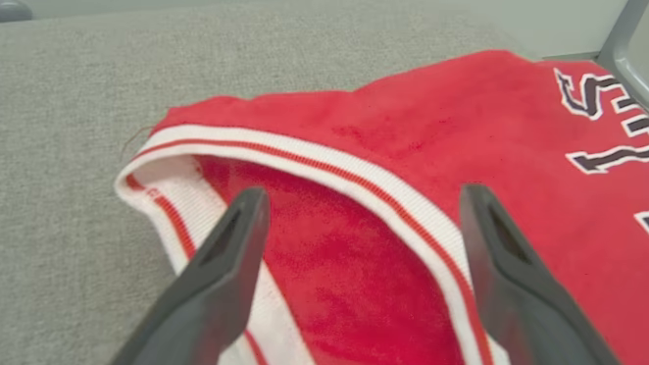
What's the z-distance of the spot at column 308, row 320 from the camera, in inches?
Around 5.4 in

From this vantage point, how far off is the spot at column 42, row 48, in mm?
Around 278 mm

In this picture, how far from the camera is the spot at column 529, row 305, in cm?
Around 7.5 cm

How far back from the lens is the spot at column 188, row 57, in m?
Around 0.280 m

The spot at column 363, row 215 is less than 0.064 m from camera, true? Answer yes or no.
No

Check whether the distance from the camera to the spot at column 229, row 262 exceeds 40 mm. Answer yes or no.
Yes

